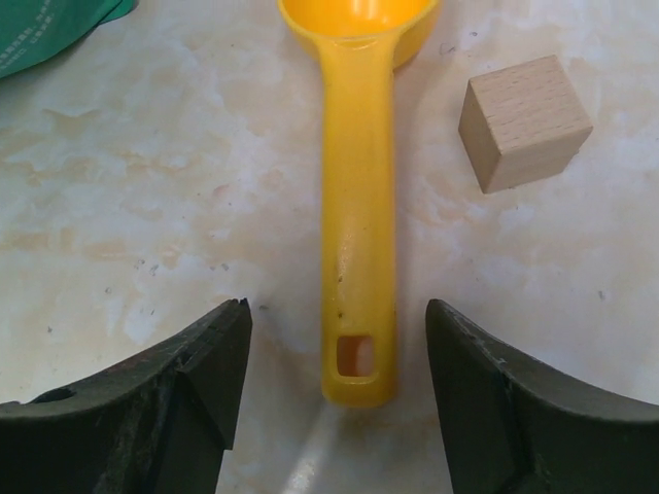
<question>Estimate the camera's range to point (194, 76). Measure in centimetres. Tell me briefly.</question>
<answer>The depth of point (194, 76) is 19.9cm.</answer>
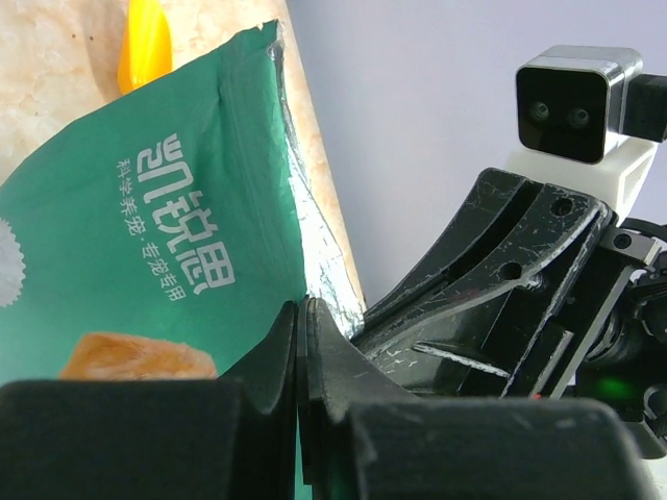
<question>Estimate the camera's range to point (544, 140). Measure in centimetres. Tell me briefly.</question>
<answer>The depth of point (544, 140) is 21.2cm.</answer>
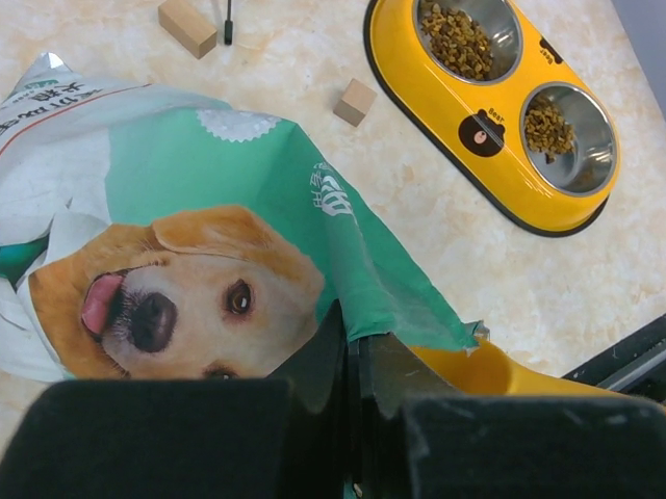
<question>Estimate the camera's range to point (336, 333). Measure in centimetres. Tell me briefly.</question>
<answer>The depth of point (336, 333) is 11.1cm.</answer>
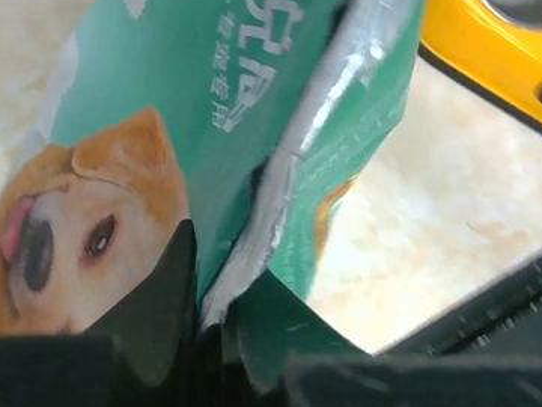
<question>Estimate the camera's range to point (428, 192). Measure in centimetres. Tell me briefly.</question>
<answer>The depth of point (428, 192) is 52.4cm.</answer>
